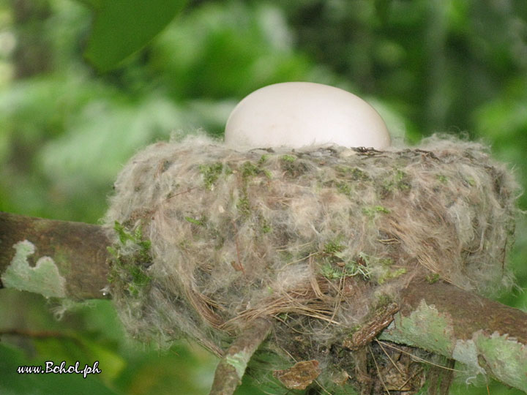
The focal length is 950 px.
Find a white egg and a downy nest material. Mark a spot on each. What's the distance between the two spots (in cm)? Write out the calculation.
White egg: at (305, 118), depth ~ 22.1 cm
Downy nest material: at (298, 235), depth ~ 19.0 cm
Offset across the image ~ 2.6 cm
Depth offset = 22.1 - 19.0 = 3.1 cm
Total distance = sqrt(offset across the image**2 + depth offset**2) = sqrt(2.6**2 + 3.1**2) = 4.0 cm
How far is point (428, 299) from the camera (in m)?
0.172
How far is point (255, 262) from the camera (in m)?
0.190
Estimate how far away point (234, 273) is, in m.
0.191
